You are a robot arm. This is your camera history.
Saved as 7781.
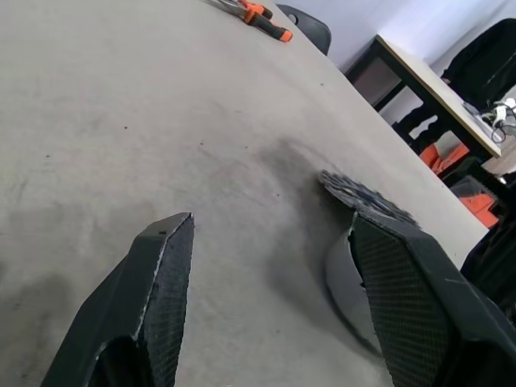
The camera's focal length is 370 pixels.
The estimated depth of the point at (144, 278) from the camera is 7 centimetres.
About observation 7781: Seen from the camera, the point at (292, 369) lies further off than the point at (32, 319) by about 4 centimetres.
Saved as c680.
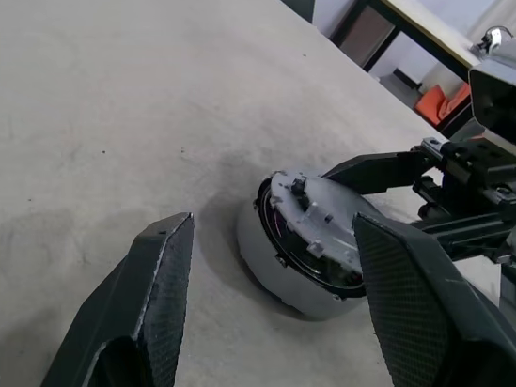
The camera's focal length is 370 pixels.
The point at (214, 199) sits 18 centimetres from the camera.
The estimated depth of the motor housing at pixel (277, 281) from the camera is 15 centimetres.
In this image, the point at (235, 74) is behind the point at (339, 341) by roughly 14 centimetres.
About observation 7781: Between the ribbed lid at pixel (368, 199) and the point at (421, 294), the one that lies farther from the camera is the ribbed lid at pixel (368, 199).
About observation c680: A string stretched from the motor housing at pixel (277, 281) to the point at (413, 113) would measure 38 centimetres.
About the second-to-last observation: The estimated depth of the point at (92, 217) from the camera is 12 centimetres.
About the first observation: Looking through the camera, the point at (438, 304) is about 6 centimetres away.
